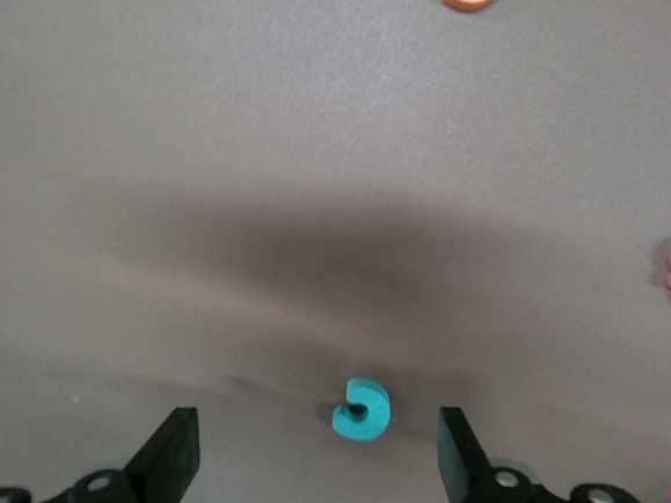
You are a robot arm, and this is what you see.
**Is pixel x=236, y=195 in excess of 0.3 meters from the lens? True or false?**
False.

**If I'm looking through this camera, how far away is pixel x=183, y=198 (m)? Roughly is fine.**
Roughly 0.17 meters.

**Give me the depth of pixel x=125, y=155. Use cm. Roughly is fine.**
Roughly 17 centimeters.

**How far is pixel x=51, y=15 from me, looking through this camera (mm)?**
Roughly 157 millimeters.

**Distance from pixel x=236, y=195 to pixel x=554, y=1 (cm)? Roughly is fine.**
Roughly 13 centimeters.

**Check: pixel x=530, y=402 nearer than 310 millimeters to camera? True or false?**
True.

